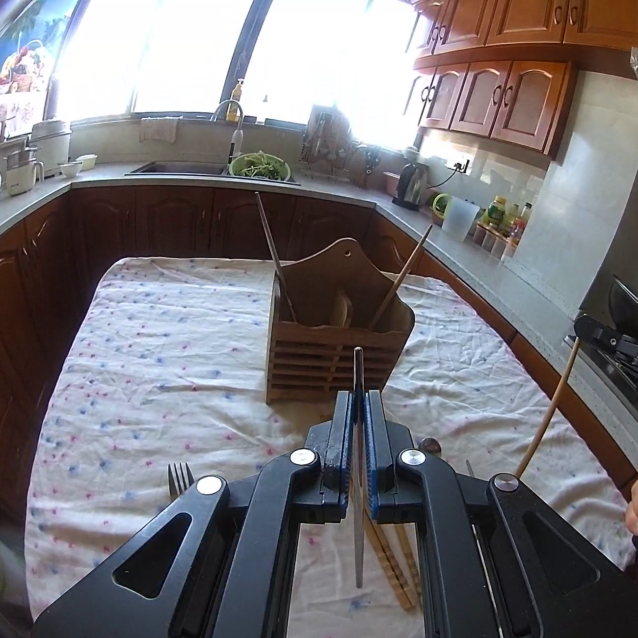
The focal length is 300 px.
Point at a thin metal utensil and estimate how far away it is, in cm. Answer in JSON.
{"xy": [179, 475], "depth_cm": 21.7}
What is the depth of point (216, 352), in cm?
37.4
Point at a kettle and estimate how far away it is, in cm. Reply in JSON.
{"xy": [412, 187], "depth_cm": 136.7}
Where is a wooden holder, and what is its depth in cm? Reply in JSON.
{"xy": [310, 353], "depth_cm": 30.5}
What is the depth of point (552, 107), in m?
0.68
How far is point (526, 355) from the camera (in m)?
0.62
